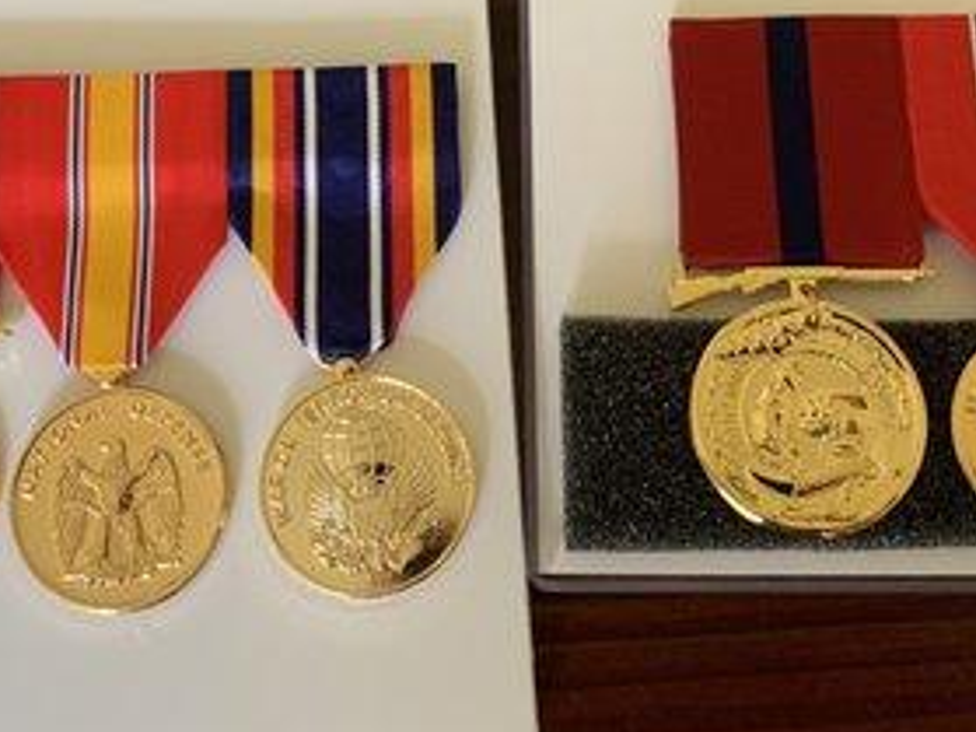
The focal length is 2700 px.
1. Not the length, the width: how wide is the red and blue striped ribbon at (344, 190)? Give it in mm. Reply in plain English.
To fit around the red and blue striped ribbon at (344, 190), the fingers should spread 34 millimetres.
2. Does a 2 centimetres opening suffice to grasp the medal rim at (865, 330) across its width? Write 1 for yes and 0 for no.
0
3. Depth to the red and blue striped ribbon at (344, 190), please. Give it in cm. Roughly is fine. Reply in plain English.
Looking through the camera, the red and blue striped ribbon at (344, 190) is about 41 centimetres away.
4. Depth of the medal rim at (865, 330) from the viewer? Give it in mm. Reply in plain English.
The medal rim at (865, 330) is at a depth of 402 millimetres.
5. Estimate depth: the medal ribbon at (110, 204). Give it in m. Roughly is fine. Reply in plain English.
The depth of the medal ribbon at (110, 204) is 0.41 metres.
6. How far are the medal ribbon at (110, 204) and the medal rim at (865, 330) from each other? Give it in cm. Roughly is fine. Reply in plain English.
The medal ribbon at (110, 204) and the medal rim at (865, 330) are 11 centimetres apart.
